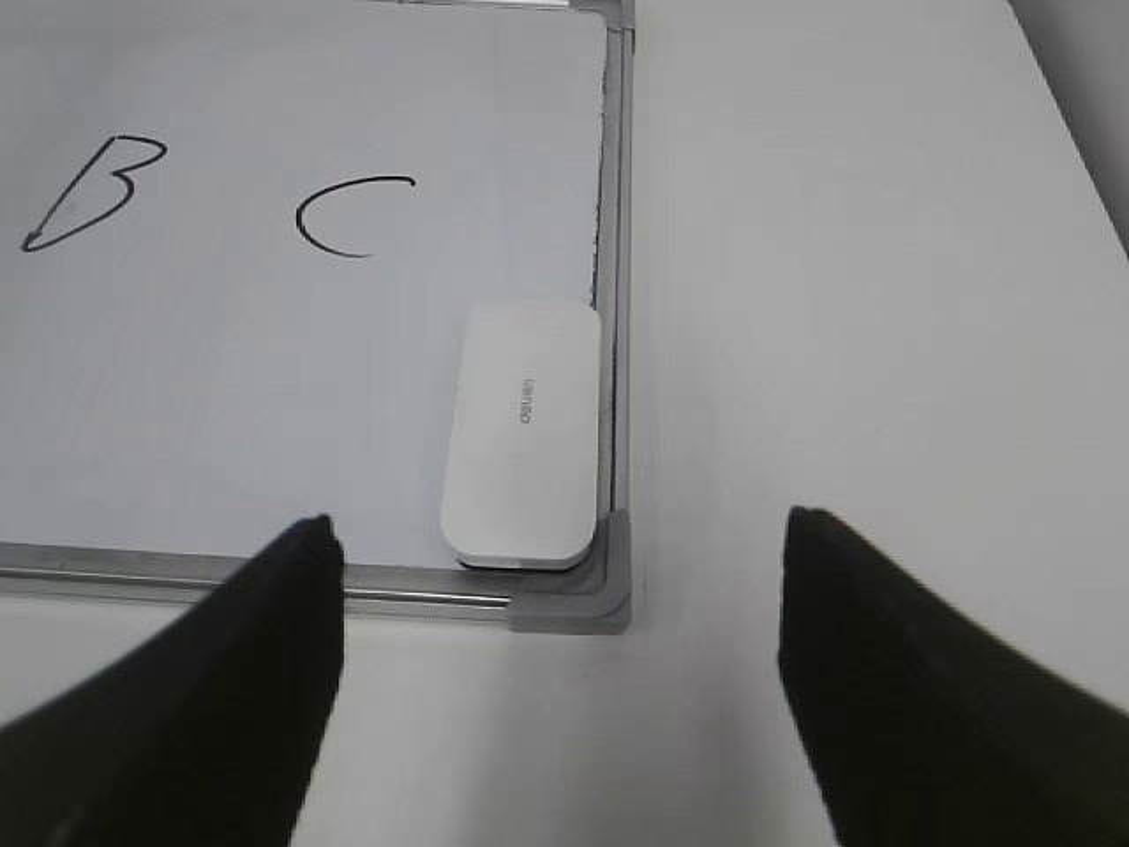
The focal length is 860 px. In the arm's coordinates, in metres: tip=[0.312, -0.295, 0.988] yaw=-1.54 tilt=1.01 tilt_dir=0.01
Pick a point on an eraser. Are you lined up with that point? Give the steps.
Eraser: pixel (523, 433)
Where the gripper would land if it went straight down: (527, 807)
Offset right in the image ≈ -0.003 m
Offset up in the image ≈ 0.135 m
Image right, in the arm's axes = (cos(yaw), sin(yaw)) = (cos(-1.54), sin(-1.54)) = (0.031, -1.000)
Image up, in the arm's axes = (-sin(yaw), cos(yaw)) = (1.000, 0.031)
Move = offset right × image right + offset up × image up = -0.003 × (0.031, -1.000) + 0.135 × (1.000, 0.031) = (0.135, 0.007) m
Goal = tip + move = (0.312, -0.295) + (0.135, 0.007) = (0.447, -0.288) m
Length of the move = √(0.135² + 0.007²) = 0.135 m
Lined up (within 0.02 m)? 0.135 ≥ 0.02, so no
